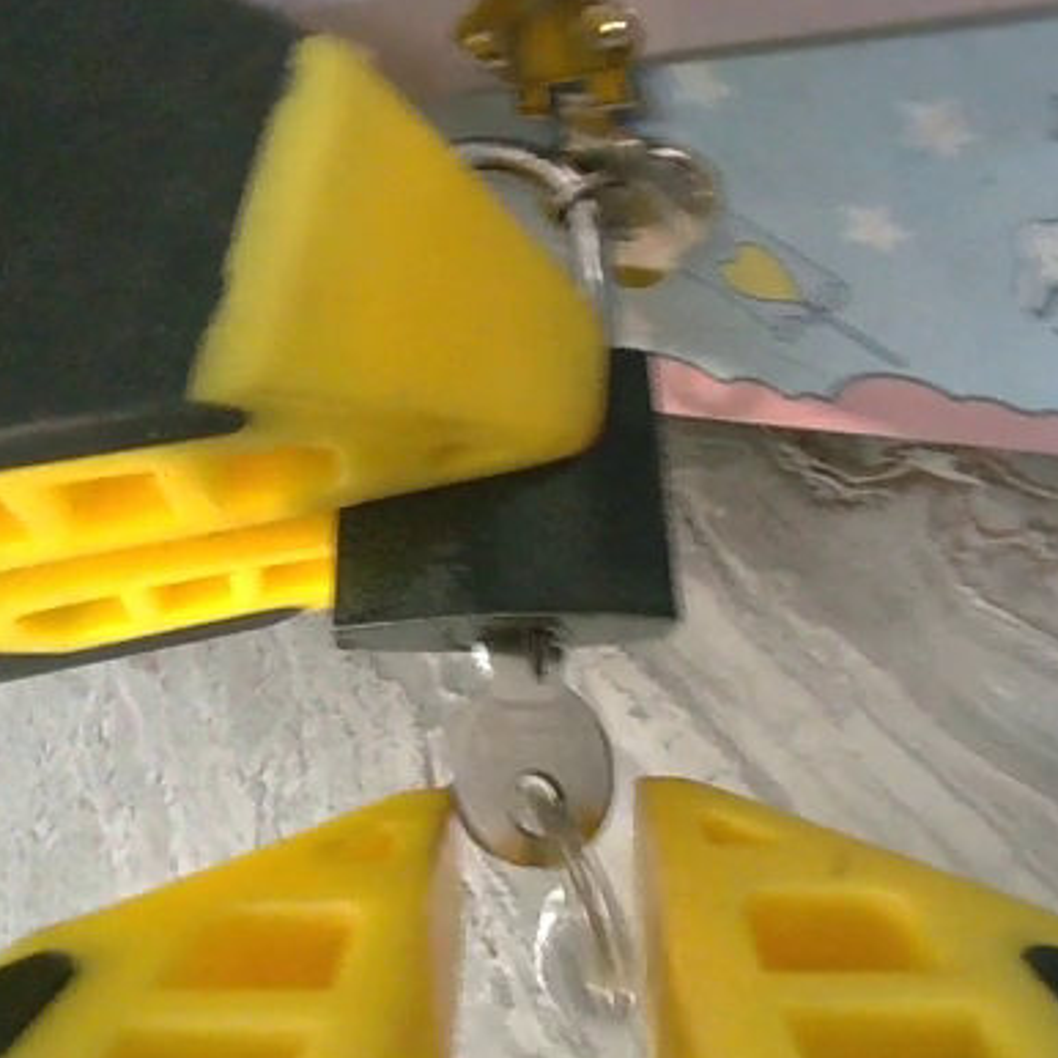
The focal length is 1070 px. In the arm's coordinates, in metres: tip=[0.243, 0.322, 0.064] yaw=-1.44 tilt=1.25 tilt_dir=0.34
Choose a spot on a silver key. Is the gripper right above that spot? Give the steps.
Silver key: pixel (524, 741)
Going straight down, the gripper lands at: (555, 840)
Offset right in the image ≈ -0.001 m
Offset up in the image ≈ 0.008 m
Image right, in the arm's axes = (cos(yaw), sin(yaw)) = (cos(-1.44), sin(-1.44)) = (0.130, -0.991)
Image up, in the arm's axes = (-sin(yaw), cos(yaw)) = (0.991, 0.130)
Move = offset right · image right + offset up · image up = -0.001 · (0.130, -0.991) + 0.008 · (0.991, 0.130) = (0.008, 0.002) m
New position = tip + move = (0.243, 0.322) + (0.008, 0.002) = (0.251, 0.324) m
Distance to move = √(0.008² + 0.002²) = 0.008 m
Lined up (within 0.02 m)? 0.008 < 0.02, so yes
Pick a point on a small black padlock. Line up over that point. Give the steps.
Small black padlock: pixel (538, 530)
Going straight down, the gripper lands at: (555, 840)
Offset right in the image ≈ 0.009 m
Offset up in the image ≈ 0.021 m
Image right, in the arm's axes = (cos(yaw), sin(yaw)) = (cos(-1.44), sin(-1.44)) = (0.130, -0.991)
Image up, in the arm's axes = (-sin(yaw), cos(yaw)) = (0.991, 0.130)
Move = offset right · image right + offset up · image up = 0.009 · (0.130, -0.991) + 0.021 · (0.991, 0.130) = (0.022, -0.006) m
New position = tip + move = (0.243, 0.322) + (0.022, -0.006) = (0.265, 0.316) m
Distance to move = √(0.022² + (-0.006)²) = 0.023 m
Lined up already (within 0.02 m)? 0.023 ≥ 0.02, so no
